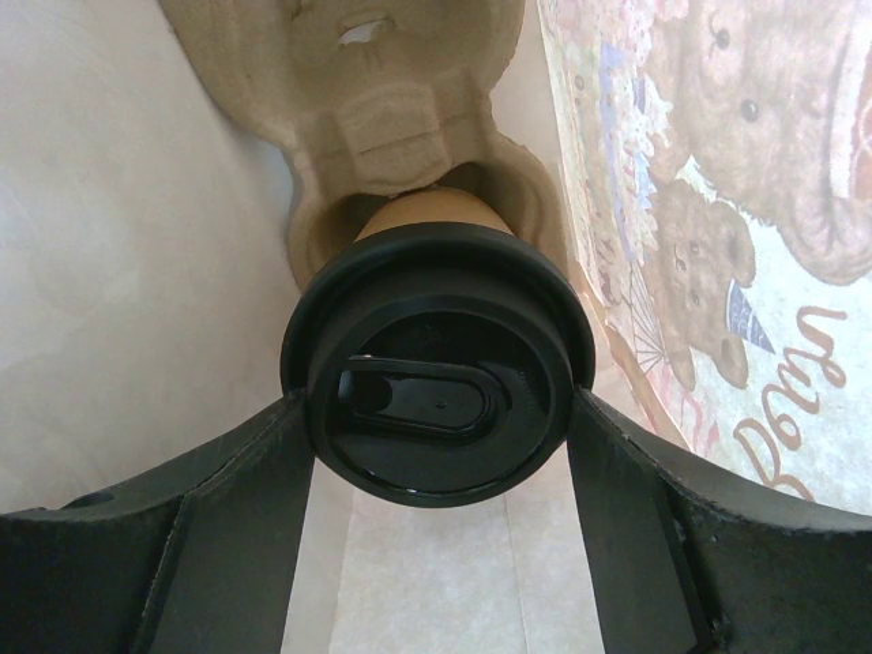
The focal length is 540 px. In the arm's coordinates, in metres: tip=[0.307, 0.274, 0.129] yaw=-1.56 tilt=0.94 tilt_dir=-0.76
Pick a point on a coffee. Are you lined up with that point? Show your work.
Coffee: at (436, 341)
Where the gripper would land if lowered vertically: (441, 399)
Error right in the image ≈ -0.002 m
Error up in the image ≈ 0.017 m
Image right, in the arm's axes = (cos(yaw), sin(yaw)) = (cos(-1.56), sin(-1.56)) = (0.011, -1.000)
Image up, in the arm's axes = (-sin(yaw), cos(yaw)) = (1.000, 0.011)
Move = error right × image right + error up × image up = -0.002 × (0.011, -1.000) + 0.017 × (1.000, 0.011) = (0.017, 0.002) m
New position = tip + move = (0.307, 0.274) + (0.017, 0.002) = (0.324, 0.276) m
Length of the move = √(0.017² + 0.002²) = 0.017 m
Lined up (within 0.02 m)? 0.017 < 0.02, so yes
